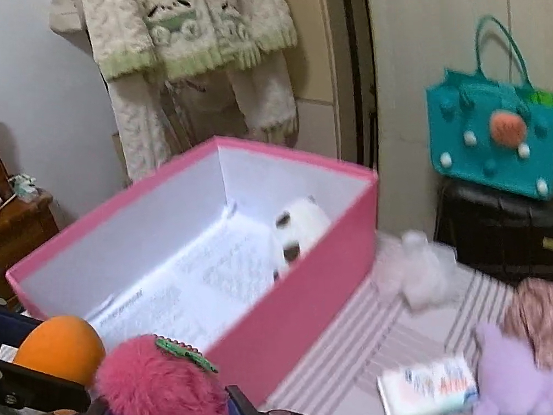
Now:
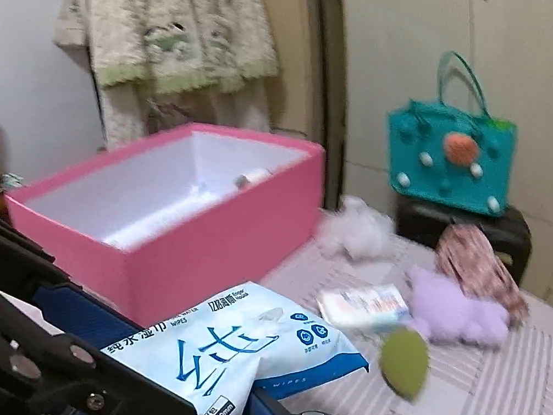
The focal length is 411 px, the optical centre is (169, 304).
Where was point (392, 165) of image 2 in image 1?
[432, 143]
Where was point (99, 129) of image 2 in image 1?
[109, 116]
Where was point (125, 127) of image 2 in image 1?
[137, 117]
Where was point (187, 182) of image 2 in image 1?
[217, 205]
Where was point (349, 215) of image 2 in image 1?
[410, 257]
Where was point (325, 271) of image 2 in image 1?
[383, 326]
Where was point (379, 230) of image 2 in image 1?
[442, 271]
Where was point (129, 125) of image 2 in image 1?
[142, 115]
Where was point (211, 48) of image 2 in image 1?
[222, 22]
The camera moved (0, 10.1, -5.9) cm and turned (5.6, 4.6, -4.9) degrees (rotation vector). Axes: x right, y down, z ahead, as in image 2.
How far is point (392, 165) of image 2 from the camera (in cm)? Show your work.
Same point in image 1: (432, 143)
Lens distortion: too large to triangulate
Depth ≈ 79.3 cm
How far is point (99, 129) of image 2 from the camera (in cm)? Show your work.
Same point in image 1: (109, 116)
Lens distortion: too large to triangulate
Depth ≈ 153.9 cm
